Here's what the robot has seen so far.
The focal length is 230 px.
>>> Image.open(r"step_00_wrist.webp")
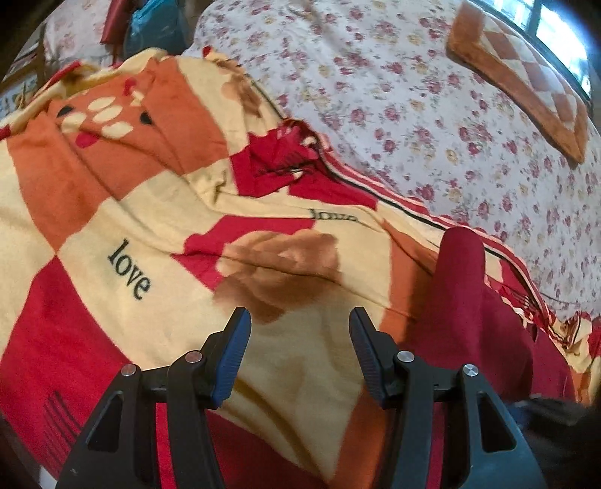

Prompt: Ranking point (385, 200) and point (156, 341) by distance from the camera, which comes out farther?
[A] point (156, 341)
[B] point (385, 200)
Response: B

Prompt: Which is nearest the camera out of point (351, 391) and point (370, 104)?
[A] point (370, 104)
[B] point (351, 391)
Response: B

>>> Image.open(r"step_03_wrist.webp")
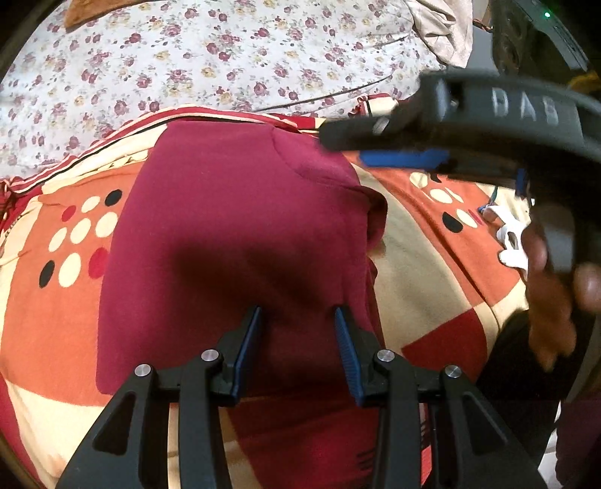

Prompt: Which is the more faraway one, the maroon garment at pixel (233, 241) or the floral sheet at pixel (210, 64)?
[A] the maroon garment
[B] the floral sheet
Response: B

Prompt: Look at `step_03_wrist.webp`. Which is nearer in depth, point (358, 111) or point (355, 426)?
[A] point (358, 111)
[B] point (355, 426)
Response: B

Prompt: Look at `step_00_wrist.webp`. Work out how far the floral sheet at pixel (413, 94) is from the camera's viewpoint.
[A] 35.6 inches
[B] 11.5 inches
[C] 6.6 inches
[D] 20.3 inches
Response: B

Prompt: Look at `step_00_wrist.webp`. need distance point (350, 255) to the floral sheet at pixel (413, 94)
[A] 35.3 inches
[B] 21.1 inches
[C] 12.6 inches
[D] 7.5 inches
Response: C

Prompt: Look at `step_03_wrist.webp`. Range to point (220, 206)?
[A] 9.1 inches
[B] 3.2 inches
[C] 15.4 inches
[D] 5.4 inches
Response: D

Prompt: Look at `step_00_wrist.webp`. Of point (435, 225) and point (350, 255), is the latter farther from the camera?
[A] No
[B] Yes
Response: A

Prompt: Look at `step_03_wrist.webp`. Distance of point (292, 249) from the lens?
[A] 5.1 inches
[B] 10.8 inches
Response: A

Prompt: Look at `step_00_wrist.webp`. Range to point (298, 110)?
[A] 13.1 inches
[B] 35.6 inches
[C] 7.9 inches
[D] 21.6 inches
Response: A

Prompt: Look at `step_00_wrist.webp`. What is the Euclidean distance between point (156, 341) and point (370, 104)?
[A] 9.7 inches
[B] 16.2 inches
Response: B

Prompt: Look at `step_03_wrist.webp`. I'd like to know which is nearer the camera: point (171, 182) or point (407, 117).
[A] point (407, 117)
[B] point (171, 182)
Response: A

